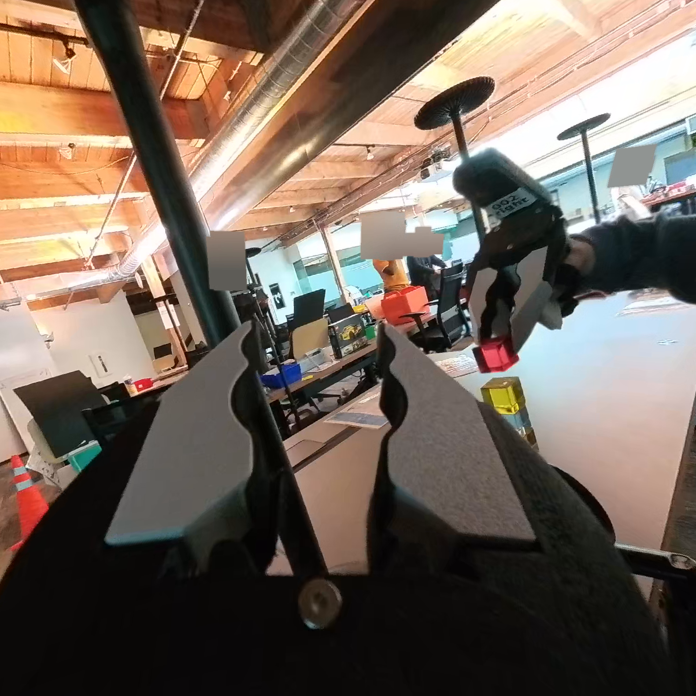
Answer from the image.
Which is nearest the camera out of point (262, 40) and point (146, 443)?
Point (146, 443).
Tell me the distance from the viewpoint to point (278, 77).
About 248 centimeters.
What's nearer the camera in this picture, point (312, 13) or point (316, 93)?
Point (312, 13).
